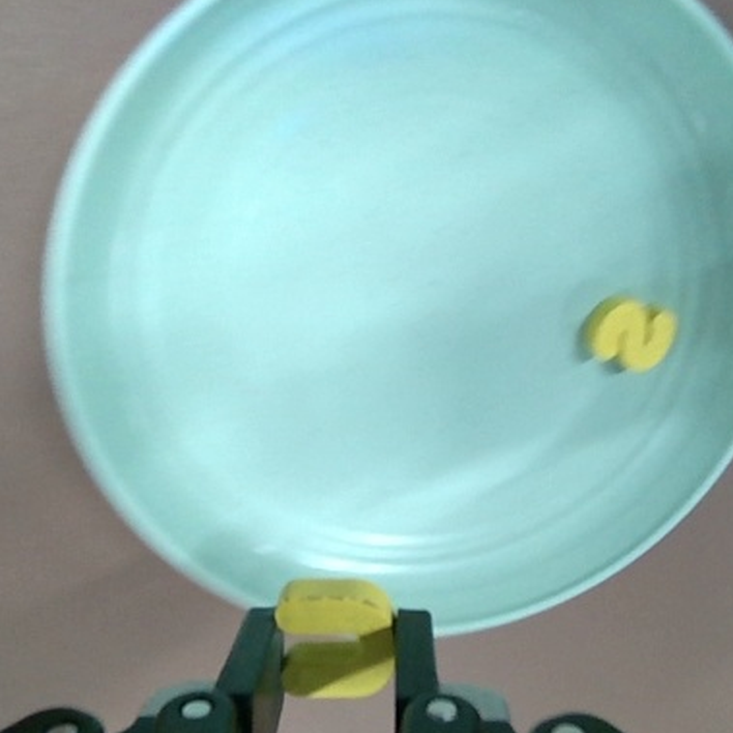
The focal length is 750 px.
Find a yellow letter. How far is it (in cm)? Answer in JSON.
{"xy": [335, 625], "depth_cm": 14.5}
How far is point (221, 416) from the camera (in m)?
0.220
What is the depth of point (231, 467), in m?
0.225
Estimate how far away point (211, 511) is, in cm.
22.1
